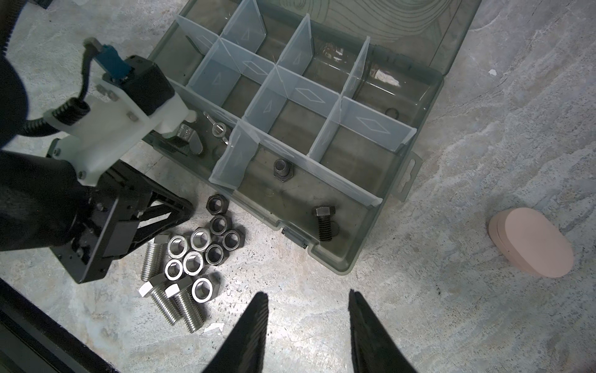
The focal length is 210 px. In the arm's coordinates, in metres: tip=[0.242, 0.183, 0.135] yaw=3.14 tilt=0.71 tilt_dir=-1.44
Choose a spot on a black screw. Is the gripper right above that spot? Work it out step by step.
Black screw: at (323, 222)
Where the gripper would land: (317, 264)
Gap right in the picture ≈ 0.008 m
Gap up in the picture ≈ 0.039 m
Picture right, in the arm's axes = (cos(yaw), sin(yaw)) = (cos(3.14), sin(3.14)) = (-1.000, 0.002)
Picture up, in the arm's axes = (-sin(yaw), cos(yaw)) = (-0.002, -1.000)
Move = gap right × picture right + gap up × picture up = 0.008 × (-1.000, 0.002) + 0.039 × (-0.002, -1.000) = (-0.008, -0.039) m
New position = tip + move = (0.242, 0.183) + (-0.008, -0.039) = (0.234, 0.144) m
Distance to move = √((-0.008)² + (-0.039)²) = 0.040 m
Lined up (within 0.02 m)? 0.040 ≥ 0.02, so no
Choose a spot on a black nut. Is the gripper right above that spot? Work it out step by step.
Black nut: at (283, 169)
Where the gripper would land: (317, 264)
Gap right in the picture ≈ -0.031 m
Gap up in the picture ≈ 0.089 m
Picture right, in the arm's axes = (cos(yaw), sin(yaw)) = (cos(3.14), sin(3.14)) = (-1.000, 0.002)
Picture up, in the arm's axes = (-sin(yaw), cos(yaw)) = (-0.002, -1.000)
Move = gap right × picture right + gap up × picture up = -0.031 × (-1.000, 0.002) + 0.089 × (-0.002, -1.000) = (0.031, -0.089) m
New position = tip + move = (0.242, 0.183) + (0.031, -0.089) = (0.273, 0.094) m
Distance to move = √(0.031² + (-0.089)²) = 0.094 m
Lined up (within 0.02 m)? 0.094 ≥ 0.02, so no
